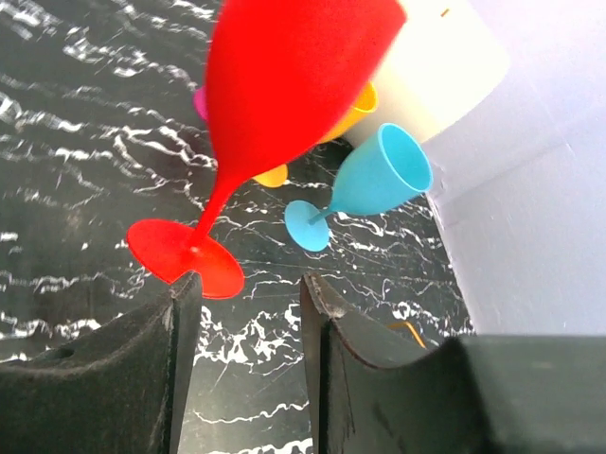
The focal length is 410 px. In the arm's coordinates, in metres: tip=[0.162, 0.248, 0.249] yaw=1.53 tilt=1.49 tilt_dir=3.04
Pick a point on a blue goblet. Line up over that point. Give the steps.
Blue goblet: pixel (385, 169)
Where the gripper would land: (84, 400)
Error right in the picture ≈ 0.196 m
Error up in the picture ≈ 0.206 m
Picture right, in the arm's axes = (cos(yaw), sin(yaw)) = (cos(1.53), sin(1.53)) = (0.041, 0.999)
Picture up, in the arm's axes = (-sin(yaw), cos(yaw)) = (-0.999, 0.041)
Move = error right · picture right + error up · picture up = 0.196 · (0.041, 0.999) + 0.206 · (-0.999, 0.041) = (-0.198, 0.204) m
Goal = tip + move = (0.162, 0.248) + (-0.198, 0.204) = (-0.036, 0.452) m
Distance to move = √((-0.198)² + 0.204²) = 0.284 m
Lined up already (within 0.02 m)? 0.284 ≥ 0.02, so no
